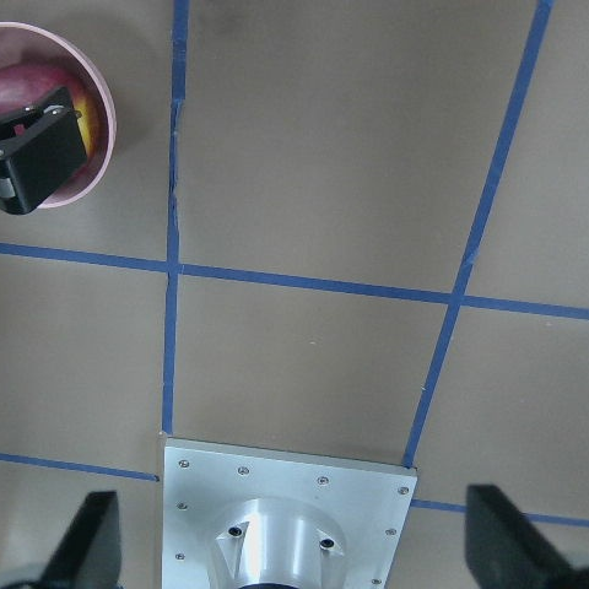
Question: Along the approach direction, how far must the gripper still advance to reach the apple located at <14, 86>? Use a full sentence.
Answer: Moving straight along its axis, the tool tip reaches the level of the apple located at <14, 86> after 21.9 cm.

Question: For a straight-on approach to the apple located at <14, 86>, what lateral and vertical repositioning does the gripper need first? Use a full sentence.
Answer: For a straight-on approach to the apple located at <14, 86>, shift the end effector 16.2 cm left and 17.0 cm up.

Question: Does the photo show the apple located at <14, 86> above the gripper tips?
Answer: Yes.

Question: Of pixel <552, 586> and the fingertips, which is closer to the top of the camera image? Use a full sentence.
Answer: The fingertips are nearer the top of the camera image than pixel <552, 586>.

